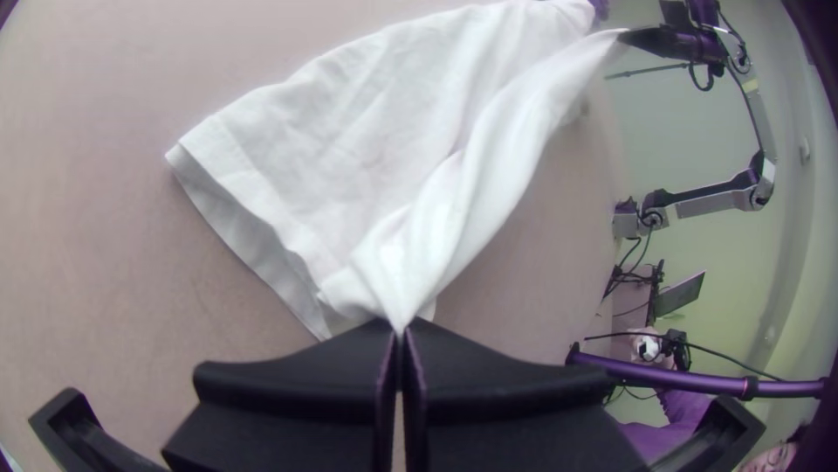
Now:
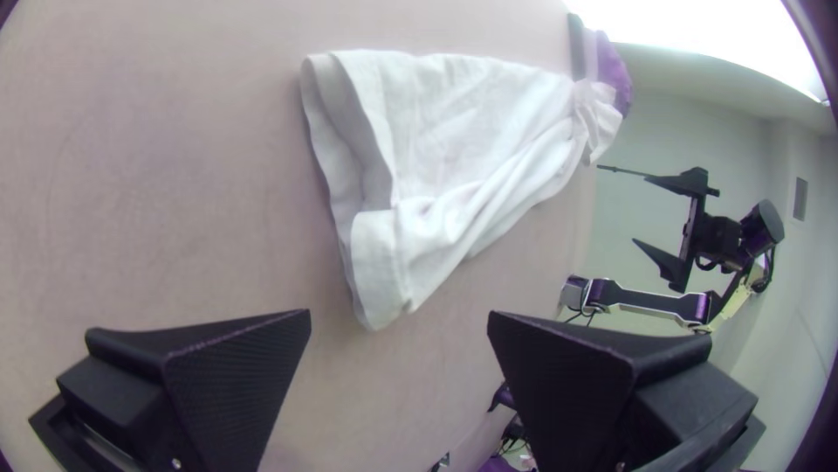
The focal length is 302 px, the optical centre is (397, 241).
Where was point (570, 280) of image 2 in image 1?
[618, 209]
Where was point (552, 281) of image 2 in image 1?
[598, 219]
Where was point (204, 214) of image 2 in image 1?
[153, 320]
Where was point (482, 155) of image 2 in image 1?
[418, 135]
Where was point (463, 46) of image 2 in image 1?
[352, 31]
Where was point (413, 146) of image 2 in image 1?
[314, 173]
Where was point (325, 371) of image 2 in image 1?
hidden
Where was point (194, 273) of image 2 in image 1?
[167, 366]
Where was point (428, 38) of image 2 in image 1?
[298, 49]
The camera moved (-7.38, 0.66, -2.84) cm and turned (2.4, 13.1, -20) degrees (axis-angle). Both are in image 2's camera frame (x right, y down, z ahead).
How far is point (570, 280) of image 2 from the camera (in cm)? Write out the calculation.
Match in image 1: (618, 209)
Lens distortion: too large to triangulate
Depth by eye ≈ 65.2 cm
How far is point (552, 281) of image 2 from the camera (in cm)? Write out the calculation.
Match in image 1: (598, 219)
Lens distortion: too large to triangulate
Depth by eye ≈ 54.6 cm
